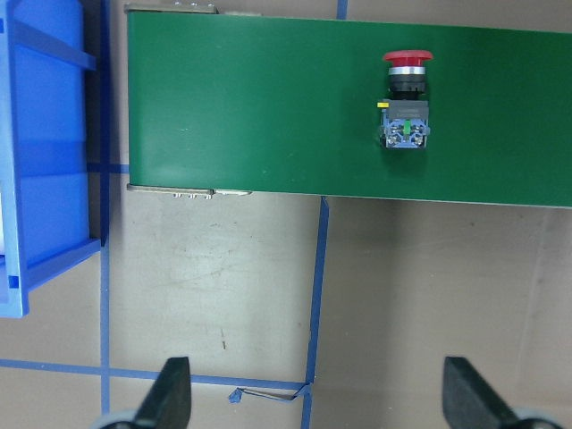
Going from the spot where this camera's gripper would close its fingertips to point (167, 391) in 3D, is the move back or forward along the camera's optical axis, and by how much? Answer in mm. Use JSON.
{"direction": "back", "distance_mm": 39}

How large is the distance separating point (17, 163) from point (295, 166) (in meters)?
0.221

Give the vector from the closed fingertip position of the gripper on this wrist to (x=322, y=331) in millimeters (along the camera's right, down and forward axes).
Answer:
(26, 74, 315)

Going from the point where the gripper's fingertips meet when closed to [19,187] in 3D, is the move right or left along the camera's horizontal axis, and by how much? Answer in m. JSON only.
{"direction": "left", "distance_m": 0.219}

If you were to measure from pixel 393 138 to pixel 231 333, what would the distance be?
285mm

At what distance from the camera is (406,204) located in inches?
17.71

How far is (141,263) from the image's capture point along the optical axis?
46.5 centimetres

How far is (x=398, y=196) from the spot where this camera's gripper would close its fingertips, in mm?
247

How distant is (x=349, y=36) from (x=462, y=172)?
0.514 feet

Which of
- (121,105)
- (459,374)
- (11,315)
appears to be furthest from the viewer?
(121,105)

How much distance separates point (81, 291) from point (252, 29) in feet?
1.118

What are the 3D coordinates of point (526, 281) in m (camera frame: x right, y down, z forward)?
(0.266, 0.073, 0.462)

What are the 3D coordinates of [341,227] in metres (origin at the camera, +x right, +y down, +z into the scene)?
(0.059, 0.012, 0.455)

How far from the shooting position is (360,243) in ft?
1.502

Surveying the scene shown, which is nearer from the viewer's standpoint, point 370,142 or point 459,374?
point 459,374

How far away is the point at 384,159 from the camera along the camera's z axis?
14.69 inches

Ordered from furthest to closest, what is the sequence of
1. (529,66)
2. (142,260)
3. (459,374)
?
(142,260), (529,66), (459,374)

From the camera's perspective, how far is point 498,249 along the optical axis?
45.6 cm

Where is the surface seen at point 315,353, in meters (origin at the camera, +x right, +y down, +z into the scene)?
(0.031, 0.159, 0.480)

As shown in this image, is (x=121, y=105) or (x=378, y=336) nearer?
(x=121, y=105)

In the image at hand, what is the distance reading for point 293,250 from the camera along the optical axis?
1.510 ft

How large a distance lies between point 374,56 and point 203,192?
0.193 meters

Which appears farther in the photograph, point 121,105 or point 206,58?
point 121,105

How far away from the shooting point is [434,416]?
49.1 cm

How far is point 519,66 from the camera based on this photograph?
359 mm

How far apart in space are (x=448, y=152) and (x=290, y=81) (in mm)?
154

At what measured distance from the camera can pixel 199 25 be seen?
1.169 feet
